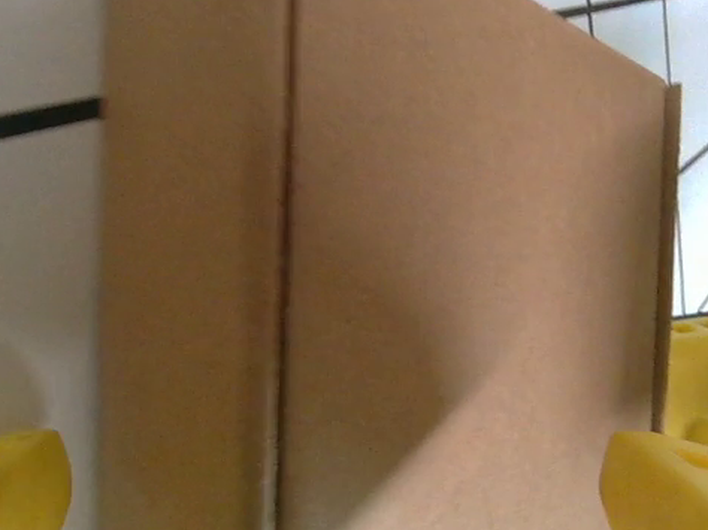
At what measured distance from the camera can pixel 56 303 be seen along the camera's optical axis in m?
0.102

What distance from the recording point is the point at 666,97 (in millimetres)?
148

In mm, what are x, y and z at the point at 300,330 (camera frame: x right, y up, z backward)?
(-7, -8, -76)

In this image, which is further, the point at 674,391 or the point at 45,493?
the point at 674,391

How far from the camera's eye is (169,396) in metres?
0.089

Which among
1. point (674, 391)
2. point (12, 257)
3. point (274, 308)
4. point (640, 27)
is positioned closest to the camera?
point (274, 308)

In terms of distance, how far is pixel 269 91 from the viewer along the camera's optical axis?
7.2cm

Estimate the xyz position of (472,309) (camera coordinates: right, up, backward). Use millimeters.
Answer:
(20, -7, -99)

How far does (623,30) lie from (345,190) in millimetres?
261

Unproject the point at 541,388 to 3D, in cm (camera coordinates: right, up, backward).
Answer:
(3.6, -2.4, -11.5)

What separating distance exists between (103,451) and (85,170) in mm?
52

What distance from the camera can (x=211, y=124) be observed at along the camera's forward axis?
7.9 cm

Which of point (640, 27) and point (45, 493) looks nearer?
point (45, 493)

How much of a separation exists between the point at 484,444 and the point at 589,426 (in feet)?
0.123

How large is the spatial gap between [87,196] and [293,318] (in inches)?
2.12

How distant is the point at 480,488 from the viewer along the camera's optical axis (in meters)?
0.103

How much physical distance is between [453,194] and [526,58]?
0.033 meters

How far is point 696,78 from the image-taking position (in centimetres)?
37.1

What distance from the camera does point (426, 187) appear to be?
90mm

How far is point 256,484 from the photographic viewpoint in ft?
0.243

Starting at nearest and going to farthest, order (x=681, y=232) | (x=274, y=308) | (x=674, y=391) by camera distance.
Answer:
(x=274, y=308) < (x=674, y=391) < (x=681, y=232)
